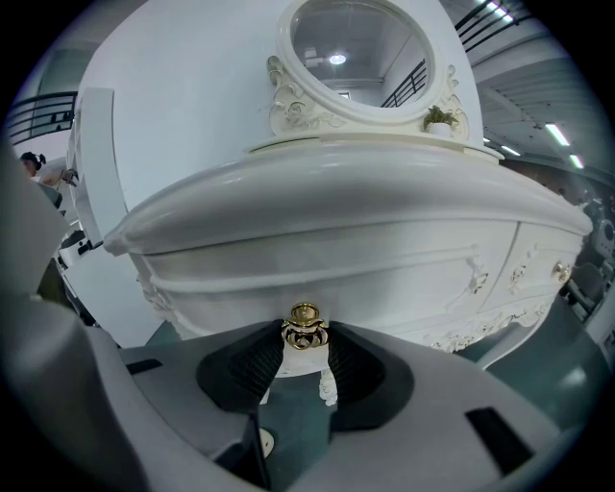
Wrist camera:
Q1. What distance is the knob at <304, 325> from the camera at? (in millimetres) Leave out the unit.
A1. 97

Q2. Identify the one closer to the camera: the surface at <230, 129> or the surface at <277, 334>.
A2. surface at <277, 334>

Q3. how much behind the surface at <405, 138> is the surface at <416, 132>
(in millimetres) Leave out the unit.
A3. 51

